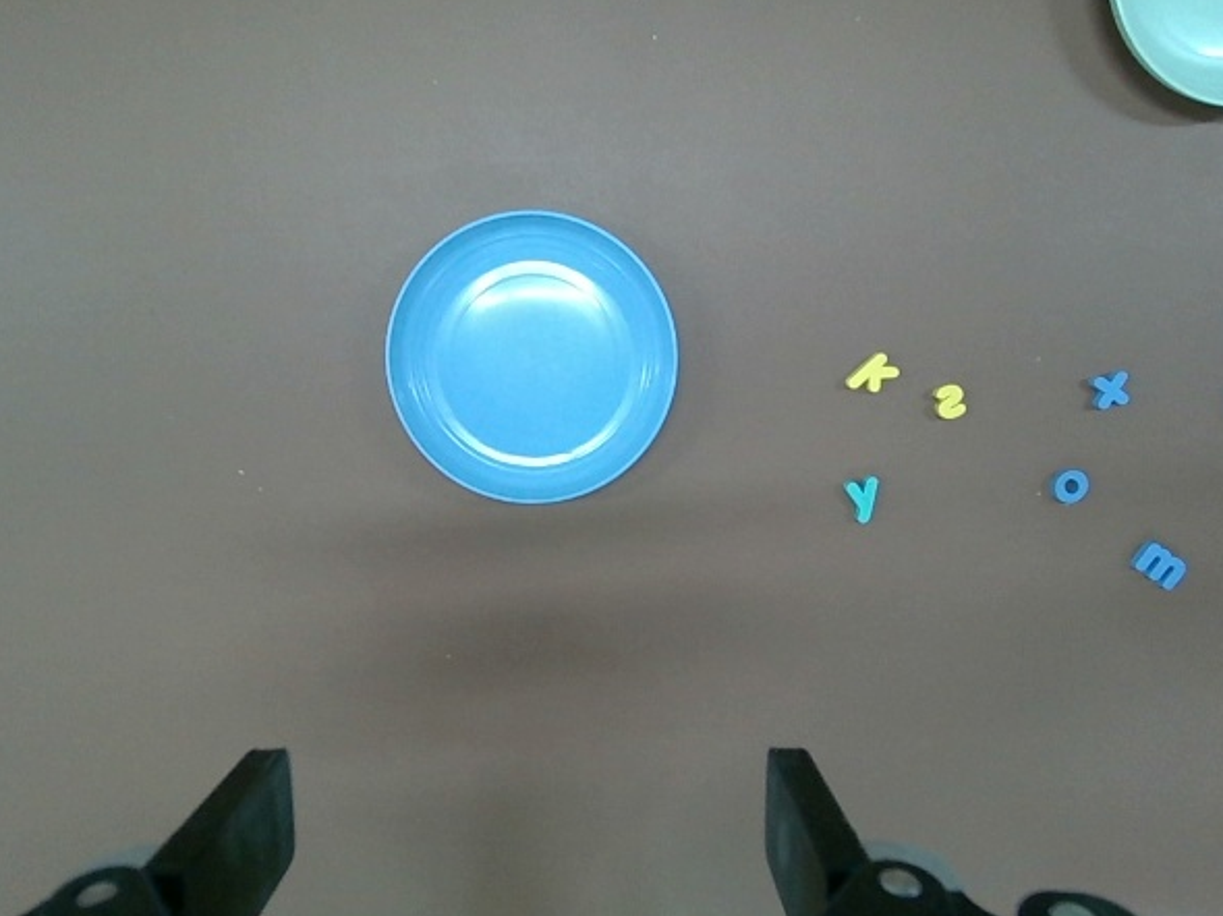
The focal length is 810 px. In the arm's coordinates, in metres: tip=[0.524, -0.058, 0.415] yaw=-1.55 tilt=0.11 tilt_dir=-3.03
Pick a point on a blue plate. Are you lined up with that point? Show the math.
Blue plate: pixel (531, 340)
Going straight down, the gripper lands at: (562, 437)
Gap right in the image ≈ -0.020 m
Gap up in the image ≈ 0.068 m
Image right, in the arm's axes = (cos(yaw), sin(yaw)) = (cos(-1.55), sin(-1.55)) = (0.021, -1.000)
Image up, in the arm's axes = (-sin(yaw), cos(yaw)) = (1.000, 0.021)
Move = gap right × image right + gap up × image up = -0.020 × (0.021, -1.000) + 0.068 × (1.000, 0.021) = (0.068, 0.021) m
New position = tip + move = (0.524, -0.058) + (0.068, 0.021) = (0.592, -0.037) m
Length of the move = √(0.068² + 0.021²) = 0.071 m
Lined up (within 0.02 m)? 0.071 ≥ 0.02, so no
